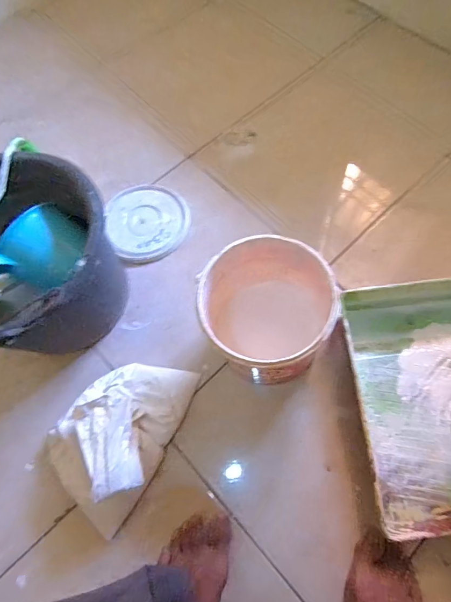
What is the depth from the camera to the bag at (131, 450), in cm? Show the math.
Edge pixels: (197, 373), (98, 532)
Physical size across the line of sight ≈ 27.9 cm
Size in the image = √((197 − 98)² + (532 − 373)²) = 187 px
Focal length ≈ 350 px
Depth = focal length × physical size ÷ size in the image = 350 × 27.9 ÷ 187 = 52.2 cm
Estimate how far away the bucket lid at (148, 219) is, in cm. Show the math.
Edge pixels: (105, 224), (190, 224)
Physical size across the line of sight ≈ 16.9 cm
Size in the image = 190 − 105 = 85 px
Depth = focal length × physical size ÷ size in the image = 350 × 16.9 ÷ 85 = 69.6 cm
